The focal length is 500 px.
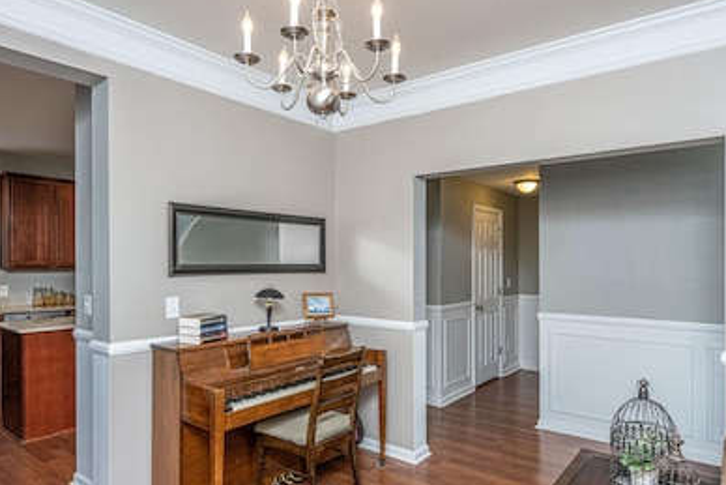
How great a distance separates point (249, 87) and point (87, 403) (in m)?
2.18

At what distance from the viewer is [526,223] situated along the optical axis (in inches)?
266

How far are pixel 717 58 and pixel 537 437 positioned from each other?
2.87m

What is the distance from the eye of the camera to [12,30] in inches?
89.7

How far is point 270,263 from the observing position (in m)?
3.39

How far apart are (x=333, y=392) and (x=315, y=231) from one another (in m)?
1.42

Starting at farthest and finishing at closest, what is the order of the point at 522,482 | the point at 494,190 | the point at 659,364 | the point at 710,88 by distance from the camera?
the point at 494,190, the point at 659,364, the point at 522,482, the point at 710,88

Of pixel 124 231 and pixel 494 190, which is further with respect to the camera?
pixel 494 190

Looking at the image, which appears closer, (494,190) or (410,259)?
(410,259)

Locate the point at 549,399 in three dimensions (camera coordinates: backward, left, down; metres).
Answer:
(-4.20, -1.57, 1.34)

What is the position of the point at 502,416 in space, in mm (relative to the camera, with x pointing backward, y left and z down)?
(-4494, -1258, 1587)

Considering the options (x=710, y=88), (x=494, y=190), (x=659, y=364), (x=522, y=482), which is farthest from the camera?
(x=494, y=190)

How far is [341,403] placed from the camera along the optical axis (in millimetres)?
2734

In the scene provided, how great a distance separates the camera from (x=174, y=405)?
2635mm

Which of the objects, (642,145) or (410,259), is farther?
(410,259)

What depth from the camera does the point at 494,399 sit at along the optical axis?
5.04 meters

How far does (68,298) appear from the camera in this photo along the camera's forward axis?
564 cm

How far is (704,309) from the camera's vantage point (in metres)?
3.61

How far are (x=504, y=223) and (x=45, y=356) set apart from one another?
507 centimetres

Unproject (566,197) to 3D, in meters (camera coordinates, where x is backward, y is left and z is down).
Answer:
(-4.26, -1.69, -0.36)

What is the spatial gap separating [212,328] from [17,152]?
4193 mm

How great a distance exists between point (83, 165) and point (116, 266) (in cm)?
81

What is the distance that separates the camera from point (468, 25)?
2.65 m
